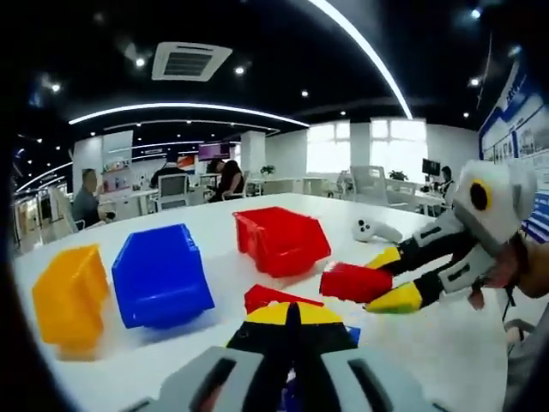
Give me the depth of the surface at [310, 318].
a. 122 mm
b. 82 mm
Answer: b.
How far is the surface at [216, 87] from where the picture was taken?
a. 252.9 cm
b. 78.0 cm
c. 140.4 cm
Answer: a.
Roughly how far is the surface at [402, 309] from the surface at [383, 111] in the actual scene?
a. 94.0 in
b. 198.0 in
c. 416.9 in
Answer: b.
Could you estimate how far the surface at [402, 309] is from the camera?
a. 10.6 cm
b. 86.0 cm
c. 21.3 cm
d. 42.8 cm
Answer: a.
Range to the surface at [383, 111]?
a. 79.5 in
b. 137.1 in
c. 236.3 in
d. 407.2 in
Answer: b.
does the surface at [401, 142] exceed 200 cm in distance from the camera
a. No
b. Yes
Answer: b.
